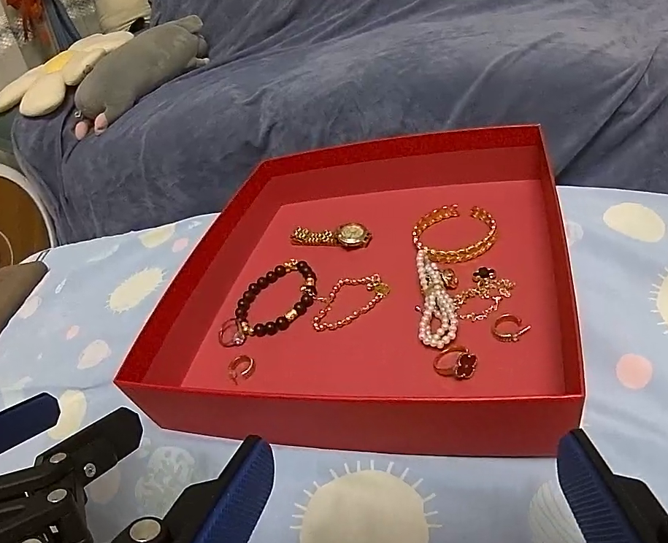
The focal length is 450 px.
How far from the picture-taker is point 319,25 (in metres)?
1.042

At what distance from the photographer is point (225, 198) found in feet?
3.104

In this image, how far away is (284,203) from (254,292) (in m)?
0.119

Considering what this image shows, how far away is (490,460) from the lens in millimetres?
181

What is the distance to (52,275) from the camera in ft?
1.644

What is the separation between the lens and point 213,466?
0.226 m

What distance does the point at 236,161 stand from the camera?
89.0 centimetres

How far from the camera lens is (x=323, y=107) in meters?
0.778

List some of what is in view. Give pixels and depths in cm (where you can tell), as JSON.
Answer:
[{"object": "gold bangle", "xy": [456, 236]}, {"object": "pearl bracelet", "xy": [438, 312]}, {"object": "red open box", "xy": [354, 418], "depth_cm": 18.1}, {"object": "dark bead bracelet", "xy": [274, 301]}, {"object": "thin gold chain", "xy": [350, 301]}, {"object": "gold watch", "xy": [334, 236], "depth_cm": 34.7}]

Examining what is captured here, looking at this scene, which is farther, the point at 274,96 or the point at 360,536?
the point at 274,96

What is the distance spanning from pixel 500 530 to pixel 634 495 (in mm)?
117

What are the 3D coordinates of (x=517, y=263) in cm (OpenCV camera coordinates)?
(11.5, -0.6, 26.7)

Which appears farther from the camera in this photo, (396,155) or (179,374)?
(396,155)

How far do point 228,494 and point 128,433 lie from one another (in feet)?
0.337

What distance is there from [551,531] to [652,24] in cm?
93.1

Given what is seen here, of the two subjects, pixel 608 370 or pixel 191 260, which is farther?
pixel 191 260

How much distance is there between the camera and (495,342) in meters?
0.228

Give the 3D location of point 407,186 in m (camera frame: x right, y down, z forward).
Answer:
(0.060, -0.072, 0.370)
